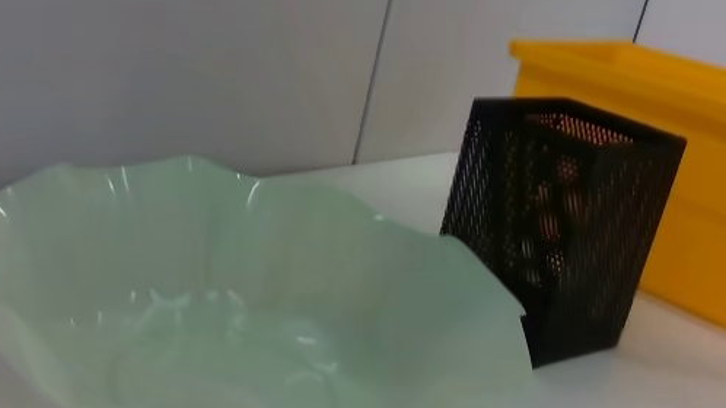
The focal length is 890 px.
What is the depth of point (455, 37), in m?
0.70
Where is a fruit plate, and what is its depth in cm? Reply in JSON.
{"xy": [13, 241], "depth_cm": 35.3}
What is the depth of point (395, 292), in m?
0.40
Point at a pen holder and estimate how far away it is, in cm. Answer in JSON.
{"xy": [559, 228], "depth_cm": 39.8}
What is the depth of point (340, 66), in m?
0.63
